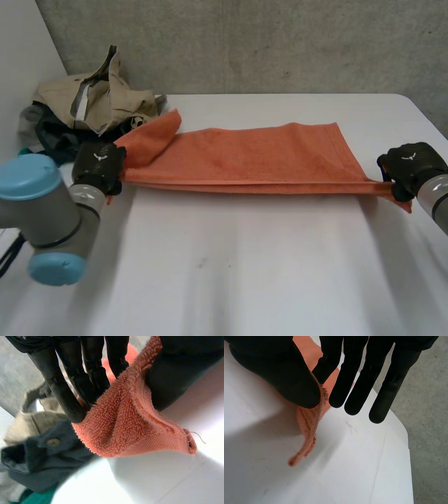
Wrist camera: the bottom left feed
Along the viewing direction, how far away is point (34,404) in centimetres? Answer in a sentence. It's about 33.2 cm away.
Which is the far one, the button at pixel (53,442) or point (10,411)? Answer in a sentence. Point (10,411) is further away.
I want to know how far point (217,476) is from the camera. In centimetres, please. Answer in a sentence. The depth is 11.4 cm.
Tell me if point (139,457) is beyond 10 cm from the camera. Yes.
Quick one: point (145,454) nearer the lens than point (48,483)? Yes.
